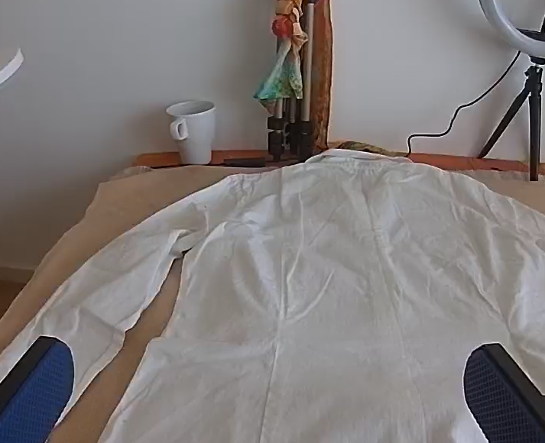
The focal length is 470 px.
1. closest to cam between the shirt at <351, 324> and the point at <408, 176>?
The shirt at <351, 324>
2. closest to cam between the point at <218, 273> and the point at <439, 84>?
The point at <218, 273>
3. closest to cam between the point at <544, 35> and the point at <258, 411>?
The point at <258, 411>
4. closest to cam between the point at <435, 406> and the point at <284, 305>?
The point at <435, 406>
